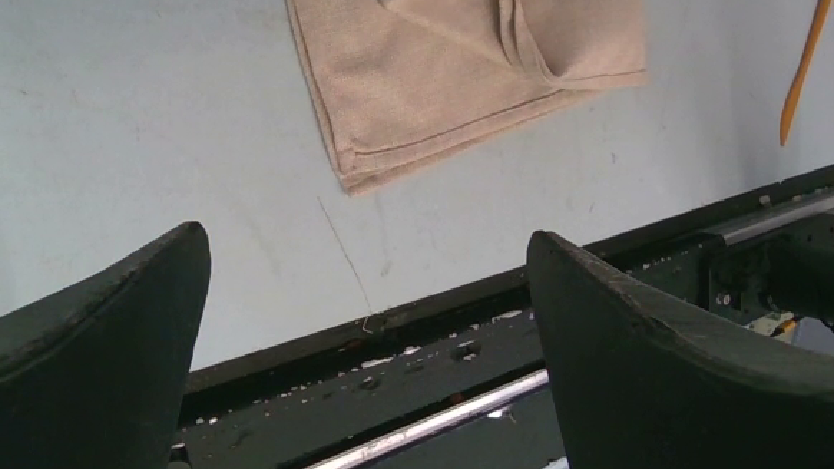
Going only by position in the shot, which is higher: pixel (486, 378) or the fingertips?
The fingertips.
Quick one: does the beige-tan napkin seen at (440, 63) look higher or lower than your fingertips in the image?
Higher.
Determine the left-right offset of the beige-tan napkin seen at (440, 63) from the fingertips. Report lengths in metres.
Right: 0.04 metres.
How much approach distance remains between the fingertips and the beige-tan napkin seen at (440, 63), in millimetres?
193 millimetres.
